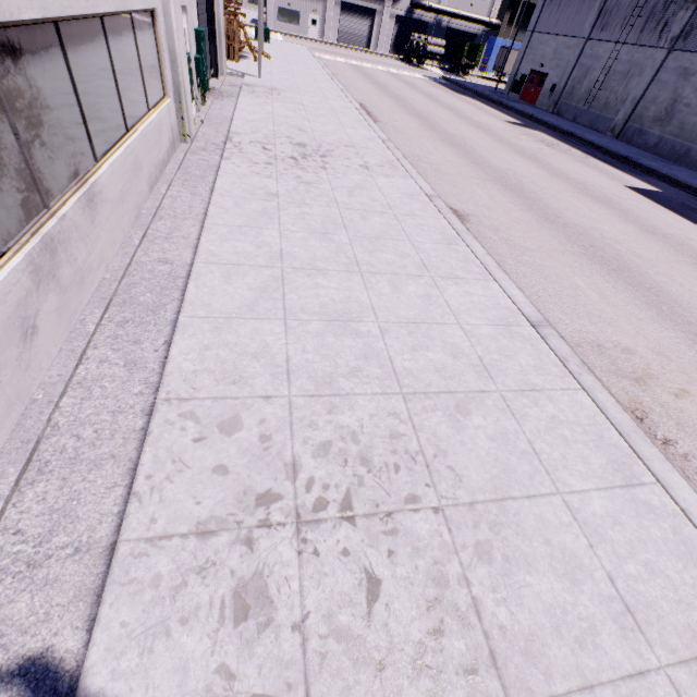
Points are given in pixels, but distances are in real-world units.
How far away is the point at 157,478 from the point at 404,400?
245cm

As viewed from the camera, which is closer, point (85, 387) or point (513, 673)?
point (513, 673)

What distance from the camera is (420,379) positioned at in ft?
13.5

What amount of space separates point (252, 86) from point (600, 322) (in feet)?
55.6

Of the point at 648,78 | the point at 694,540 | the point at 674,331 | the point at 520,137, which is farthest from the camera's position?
the point at 648,78

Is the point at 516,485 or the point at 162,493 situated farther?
the point at 516,485

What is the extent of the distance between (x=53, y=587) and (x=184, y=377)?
182 centimetres

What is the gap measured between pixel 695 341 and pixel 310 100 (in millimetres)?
16266

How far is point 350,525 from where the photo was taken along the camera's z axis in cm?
280

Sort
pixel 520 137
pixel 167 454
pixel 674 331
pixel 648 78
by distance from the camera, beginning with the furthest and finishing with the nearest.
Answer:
pixel 648 78, pixel 520 137, pixel 674 331, pixel 167 454

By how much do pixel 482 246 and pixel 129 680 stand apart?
27.0 feet

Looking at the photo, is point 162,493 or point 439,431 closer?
point 162,493

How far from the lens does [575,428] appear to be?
3.99 m

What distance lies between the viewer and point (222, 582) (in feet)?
7.86

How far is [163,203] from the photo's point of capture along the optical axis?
651cm

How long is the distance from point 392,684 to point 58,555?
2423 millimetres

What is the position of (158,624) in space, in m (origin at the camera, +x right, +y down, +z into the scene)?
(-1.19, 1.73, 2.18)

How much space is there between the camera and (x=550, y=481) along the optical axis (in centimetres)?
342

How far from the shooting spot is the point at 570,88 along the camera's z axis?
28.7m

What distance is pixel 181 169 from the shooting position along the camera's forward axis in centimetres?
780

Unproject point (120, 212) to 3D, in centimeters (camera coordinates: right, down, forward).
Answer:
(-337, -200, 515)

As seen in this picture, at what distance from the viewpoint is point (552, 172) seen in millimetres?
14602

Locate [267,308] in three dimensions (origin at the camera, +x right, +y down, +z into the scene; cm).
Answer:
(-107, -52, 459)
